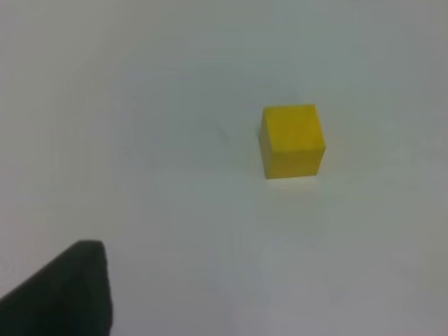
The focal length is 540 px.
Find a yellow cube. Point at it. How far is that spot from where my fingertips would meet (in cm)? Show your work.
Where the fingertips would meet: pixel (292, 257), depth ≈ 12.4 cm
Yellow cube: pixel (291, 138), depth ≈ 37.5 cm
Ahead = object depth - fingertip depth = 37.5 - 12.4 = 25.1 cm
Right of the fingertips ≈ 0.7 cm
Down from the fingertips ≈ -2.2 cm
Distance = sqrt(ahead^2 + right^2 + down^2) = sqrt(25.1^2 + 0.7^2 + (-2.2)^2) = 25.2 cm
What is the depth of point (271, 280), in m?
0.348
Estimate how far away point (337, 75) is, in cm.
47.1
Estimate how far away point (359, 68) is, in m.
0.479
